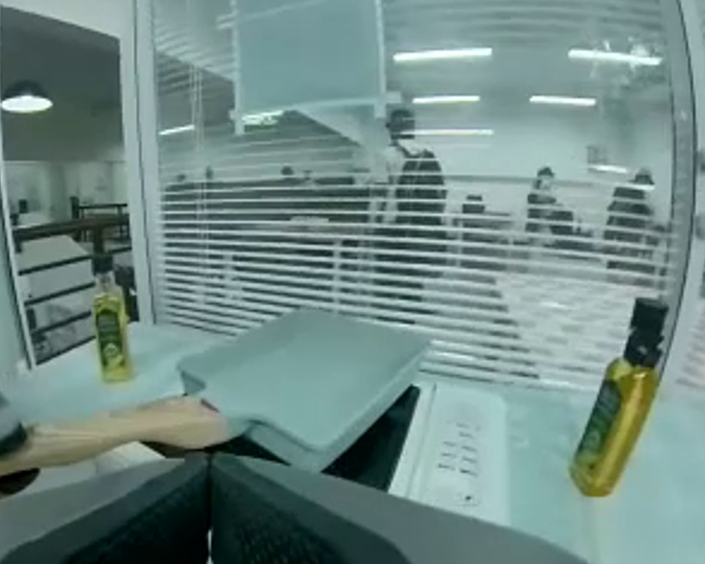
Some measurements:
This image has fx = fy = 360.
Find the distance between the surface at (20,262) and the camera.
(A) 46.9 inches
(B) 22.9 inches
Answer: A
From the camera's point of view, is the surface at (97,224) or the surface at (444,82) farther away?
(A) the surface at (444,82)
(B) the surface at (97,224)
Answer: B
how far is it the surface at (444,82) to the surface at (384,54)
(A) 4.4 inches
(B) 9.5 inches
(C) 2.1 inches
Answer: A
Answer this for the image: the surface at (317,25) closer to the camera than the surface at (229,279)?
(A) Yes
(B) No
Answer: A
